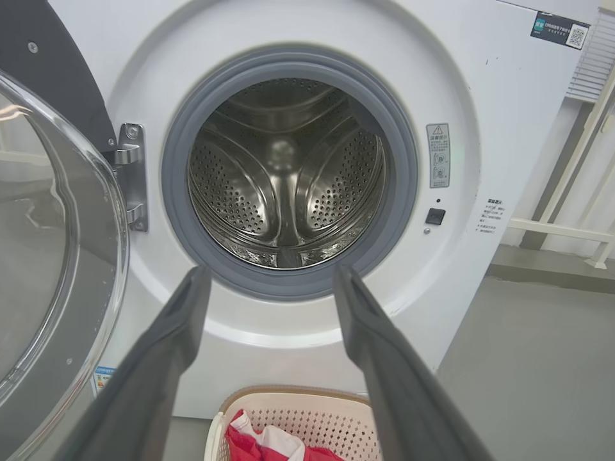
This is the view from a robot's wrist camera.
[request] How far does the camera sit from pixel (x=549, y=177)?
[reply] Somewhere near 173 cm.
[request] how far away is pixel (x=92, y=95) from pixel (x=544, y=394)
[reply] ~121 cm
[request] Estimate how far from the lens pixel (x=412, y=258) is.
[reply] About 50 cm from the camera.
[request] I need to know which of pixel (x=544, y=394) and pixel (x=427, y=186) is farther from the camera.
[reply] Farther: pixel (x=544, y=394)
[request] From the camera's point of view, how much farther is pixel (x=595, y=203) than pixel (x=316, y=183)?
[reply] Close to 78 cm.
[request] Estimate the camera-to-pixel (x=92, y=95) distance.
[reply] Around 30 cm.
